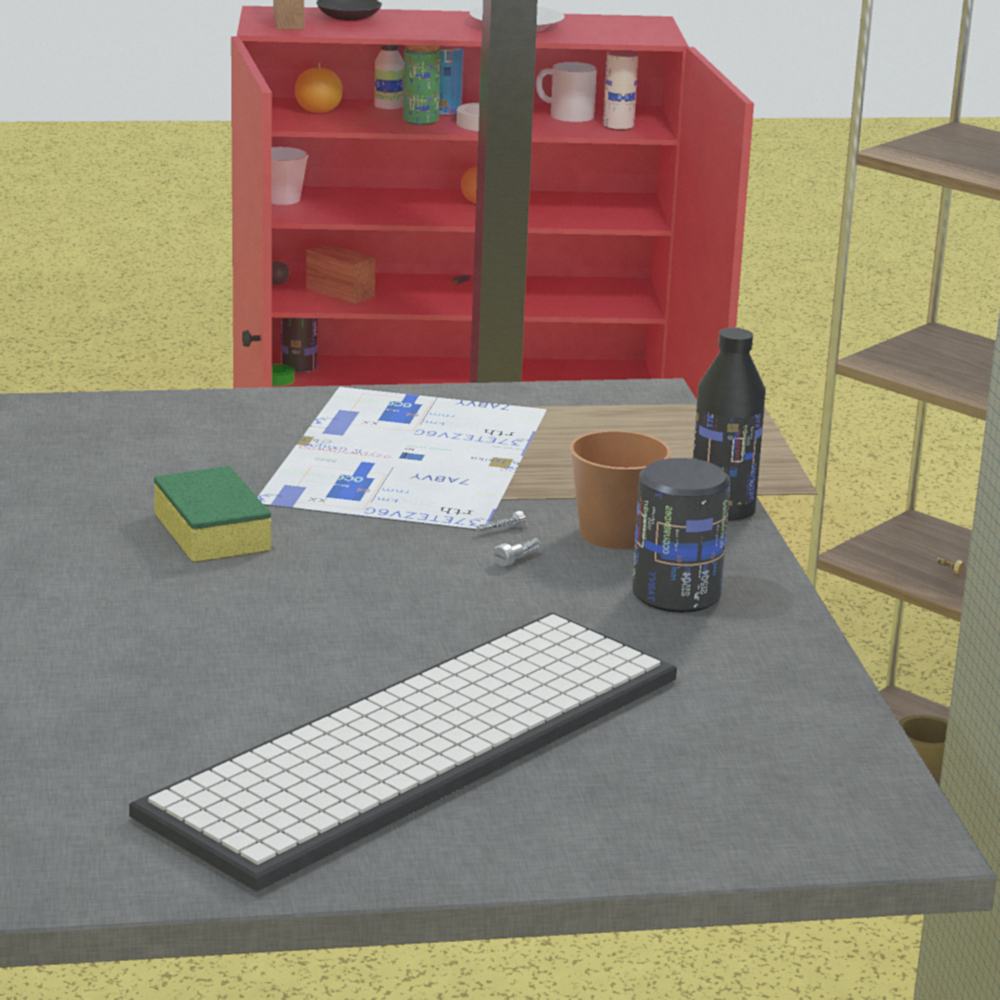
The cup near x=611, y=483 is how far from the camera? It's about 6.8 ft away.
What's the camera's distance to the bottle near x=732, y=419? Roughly 7.0 ft.
Depth of pixel x=774, y=392 minus depth of the bolt near x=515, y=520? About 9.2 ft.
What depth does the camera see pixel x=771, y=432 at? It's 7.8 ft away.
Please determine how far apart pixel x=625, y=532 and the sponge near x=212, y=513 are. Straight line: 1.2 ft.
What's the z-distance of the sponge near x=212, y=513 from the camera? Roughly 6.8 ft.
What's the length of the vector from the bolt near x=515, y=520 to the bottle near x=732, y=419? roughly 0.7 ft
